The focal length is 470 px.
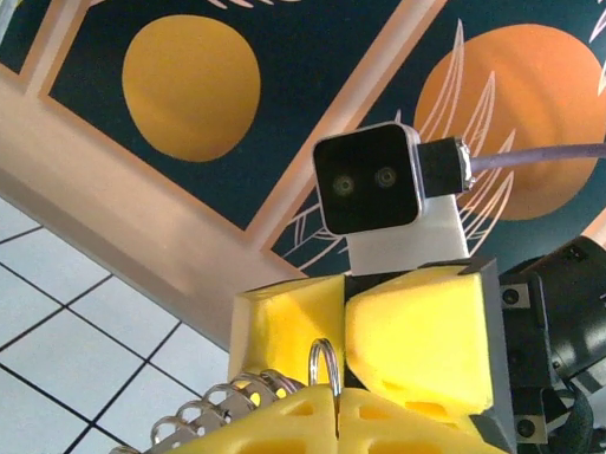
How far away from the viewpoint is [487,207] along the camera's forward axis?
581 millimetres

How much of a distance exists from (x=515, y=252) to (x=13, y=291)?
57.2 centimetres

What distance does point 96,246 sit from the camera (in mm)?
650

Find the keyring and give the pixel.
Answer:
(324,364)

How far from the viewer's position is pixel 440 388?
3.96 inches

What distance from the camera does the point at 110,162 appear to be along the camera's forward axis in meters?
0.635

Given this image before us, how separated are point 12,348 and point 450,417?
42.2cm

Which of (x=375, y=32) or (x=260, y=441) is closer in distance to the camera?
(x=260, y=441)

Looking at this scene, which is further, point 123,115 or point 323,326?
point 123,115

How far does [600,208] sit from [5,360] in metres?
0.655

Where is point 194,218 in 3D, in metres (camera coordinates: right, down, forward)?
(-0.146, -0.011, 0.639)

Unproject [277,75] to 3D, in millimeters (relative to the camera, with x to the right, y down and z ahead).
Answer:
(-31, -184, 576)

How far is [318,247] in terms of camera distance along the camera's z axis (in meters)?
0.626

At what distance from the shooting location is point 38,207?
0.643m

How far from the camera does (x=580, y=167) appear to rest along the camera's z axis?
551 mm

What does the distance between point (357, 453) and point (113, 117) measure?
0.633 metres

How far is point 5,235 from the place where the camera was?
52.3 cm
